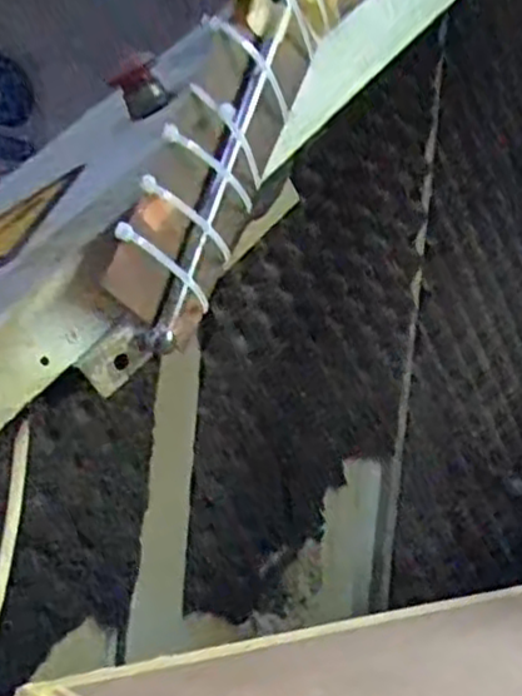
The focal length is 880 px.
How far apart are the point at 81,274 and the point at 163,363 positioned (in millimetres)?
264

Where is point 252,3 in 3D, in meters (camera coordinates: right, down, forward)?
(-0.004, -0.172, 0.465)

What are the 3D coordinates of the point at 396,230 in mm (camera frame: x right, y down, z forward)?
(136, -117, 899)

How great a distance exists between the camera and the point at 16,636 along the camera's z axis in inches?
27.89

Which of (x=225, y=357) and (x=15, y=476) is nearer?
(x=15, y=476)

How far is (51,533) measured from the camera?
690 mm

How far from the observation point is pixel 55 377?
0.44 metres

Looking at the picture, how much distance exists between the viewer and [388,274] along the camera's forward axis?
902 mm

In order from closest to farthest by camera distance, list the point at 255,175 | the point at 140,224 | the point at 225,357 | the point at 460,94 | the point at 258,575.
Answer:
the point at 140,224
the point at 255,175
the point at 225,357
the point at 258,575
the point at 460,94

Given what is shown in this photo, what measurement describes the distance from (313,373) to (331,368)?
0.02 meters

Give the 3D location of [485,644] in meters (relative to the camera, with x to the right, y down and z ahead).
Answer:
(0.136, 0.179, 0.515)

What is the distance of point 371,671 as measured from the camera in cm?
44.2

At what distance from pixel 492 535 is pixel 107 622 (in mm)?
518

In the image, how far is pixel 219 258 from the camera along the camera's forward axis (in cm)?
48.3

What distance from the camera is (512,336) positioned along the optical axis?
1.08 metres

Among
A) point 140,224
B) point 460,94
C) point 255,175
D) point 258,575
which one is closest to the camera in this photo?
point 140,224

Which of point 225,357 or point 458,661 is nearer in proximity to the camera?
point 458,661

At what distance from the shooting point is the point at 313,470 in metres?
0.88

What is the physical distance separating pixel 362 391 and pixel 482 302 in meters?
0.22

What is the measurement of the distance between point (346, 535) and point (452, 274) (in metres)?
0.31

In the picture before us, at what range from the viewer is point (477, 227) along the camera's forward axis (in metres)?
1.02

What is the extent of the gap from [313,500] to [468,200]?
383 millimetres

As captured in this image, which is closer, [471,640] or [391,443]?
[471,640]
